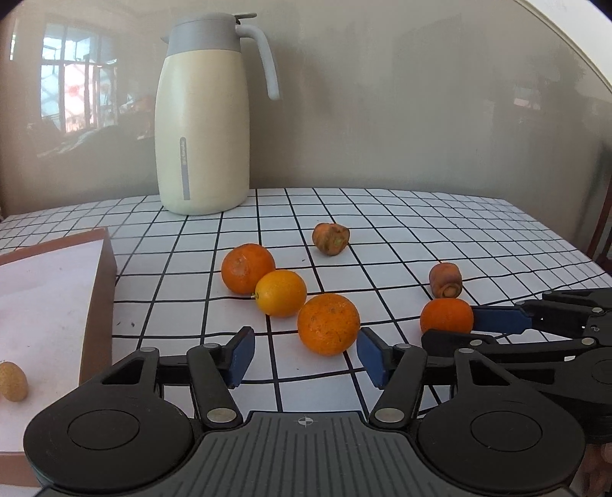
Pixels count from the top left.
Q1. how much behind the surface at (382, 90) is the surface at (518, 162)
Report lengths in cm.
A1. About 11 centimetres.

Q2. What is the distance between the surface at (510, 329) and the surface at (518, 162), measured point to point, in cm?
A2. About 63 centimetres.

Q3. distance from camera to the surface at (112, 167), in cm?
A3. About 41 centimetres.

